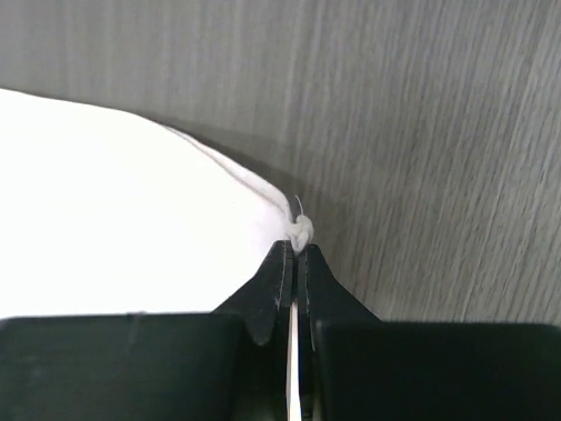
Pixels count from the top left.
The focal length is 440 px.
pixel (163, 100) camera range (cm) = 22.5
pixel (499, 48)-to-pixel (14, 270) depth gap (cm) = 12.7
camera range to pixel (292, 151) (cm) = 19.9
deeper of pixel (239, 296) and pixel (537, 279) = pixel (537, 279)
spatial distance pixel (292, 151) to pixel (14, 270) (cm) = 20.0
pixel (163, 100) ↔ pixel (499, 48) distance (cm) = 15.7
viewer distance to pixel (309, 77) (cm) = 18.7
